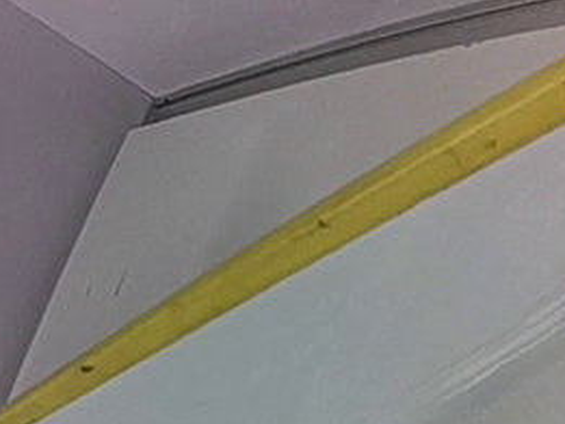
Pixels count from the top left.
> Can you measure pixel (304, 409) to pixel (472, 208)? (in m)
around 0.05 m
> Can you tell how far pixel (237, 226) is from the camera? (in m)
around 0.57 m
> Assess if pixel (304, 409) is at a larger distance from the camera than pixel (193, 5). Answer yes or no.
no
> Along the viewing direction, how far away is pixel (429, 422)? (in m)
around 0.12 m
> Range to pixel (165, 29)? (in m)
around 0.73 m
